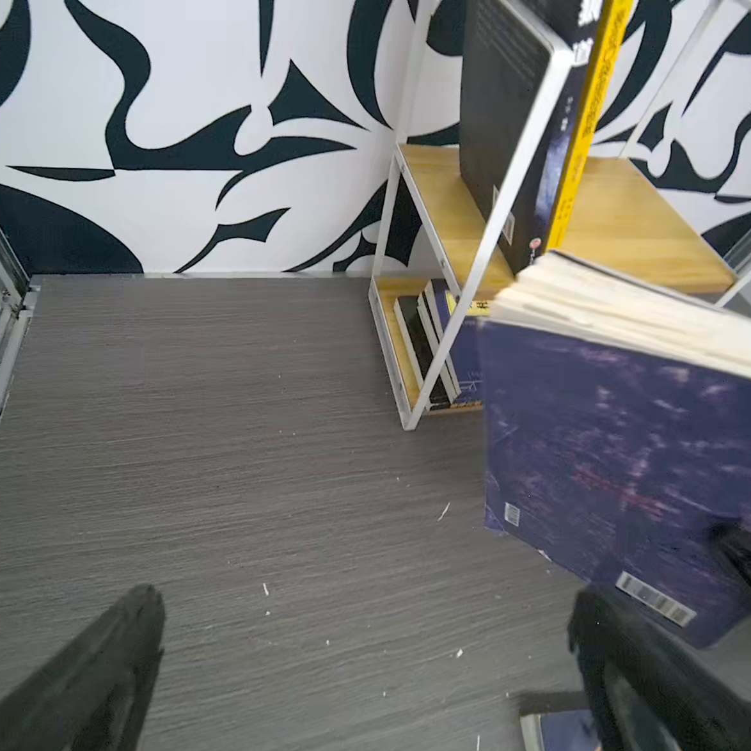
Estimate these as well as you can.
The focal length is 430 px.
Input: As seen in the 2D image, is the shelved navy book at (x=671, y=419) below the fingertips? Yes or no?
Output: no
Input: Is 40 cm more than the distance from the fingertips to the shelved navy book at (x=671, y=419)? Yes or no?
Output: yes
